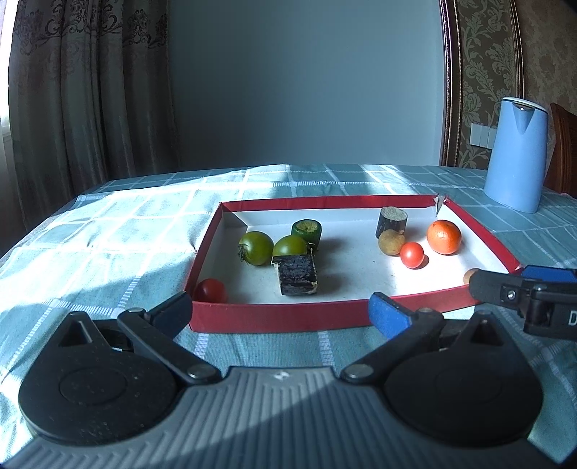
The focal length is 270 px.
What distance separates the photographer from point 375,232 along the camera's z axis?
313 millimetres

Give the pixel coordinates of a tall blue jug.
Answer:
(515,156)

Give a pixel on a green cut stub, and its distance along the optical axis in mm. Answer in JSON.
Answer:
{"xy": [305, 231], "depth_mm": 268}

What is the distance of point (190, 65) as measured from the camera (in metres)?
1.041

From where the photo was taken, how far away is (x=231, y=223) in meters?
0.344

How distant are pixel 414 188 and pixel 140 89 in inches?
44.03

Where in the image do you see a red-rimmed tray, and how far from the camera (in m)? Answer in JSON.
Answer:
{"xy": [281, 318], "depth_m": 0.178}

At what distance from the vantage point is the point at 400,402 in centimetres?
4.5

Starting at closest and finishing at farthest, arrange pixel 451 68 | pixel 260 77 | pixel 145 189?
pixel 145 189, pixel 451 68, pixel 260 77

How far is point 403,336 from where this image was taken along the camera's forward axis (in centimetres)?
7.5

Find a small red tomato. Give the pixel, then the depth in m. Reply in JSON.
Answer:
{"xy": [212, 290], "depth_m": 0.204}

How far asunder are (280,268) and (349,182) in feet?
1.126

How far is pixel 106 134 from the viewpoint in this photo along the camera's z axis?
80.3 cm

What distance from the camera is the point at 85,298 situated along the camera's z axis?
215 millimetres

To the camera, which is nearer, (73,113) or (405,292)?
(405,292)

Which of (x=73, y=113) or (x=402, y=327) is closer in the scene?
(x=402, y=327)

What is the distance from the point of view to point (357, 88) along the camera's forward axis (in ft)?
3.158

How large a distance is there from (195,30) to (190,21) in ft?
0.219

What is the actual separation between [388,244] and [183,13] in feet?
4.477

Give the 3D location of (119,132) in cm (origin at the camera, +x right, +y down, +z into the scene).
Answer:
(-60.0, -35.5, 82.6)

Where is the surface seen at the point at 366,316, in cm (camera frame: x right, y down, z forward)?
(6.3, 6.5, 18.3)
